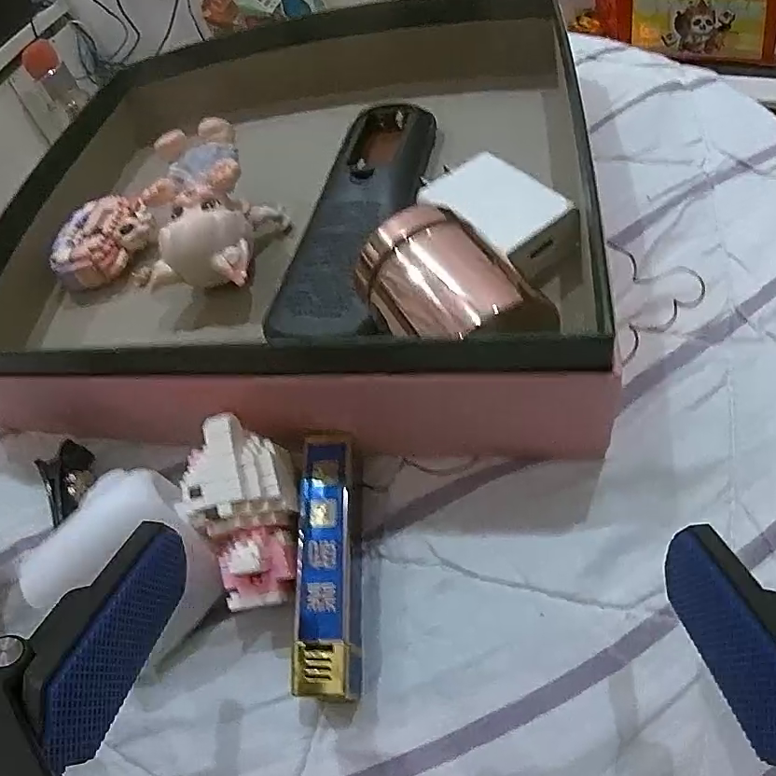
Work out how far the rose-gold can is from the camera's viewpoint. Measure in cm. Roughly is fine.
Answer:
16 centimeters.
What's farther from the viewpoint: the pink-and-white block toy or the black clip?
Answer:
The black clip.
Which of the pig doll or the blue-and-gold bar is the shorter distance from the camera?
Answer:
The blue-and-gold bar.
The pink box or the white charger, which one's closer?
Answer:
The pink box.
